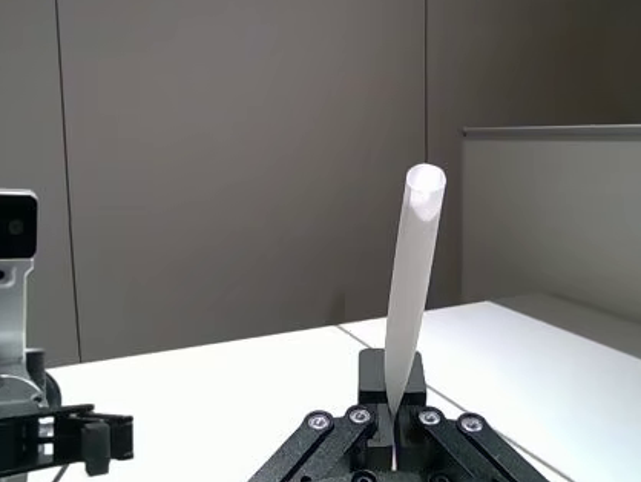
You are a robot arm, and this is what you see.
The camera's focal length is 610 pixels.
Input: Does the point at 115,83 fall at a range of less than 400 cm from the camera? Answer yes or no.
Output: Yes.
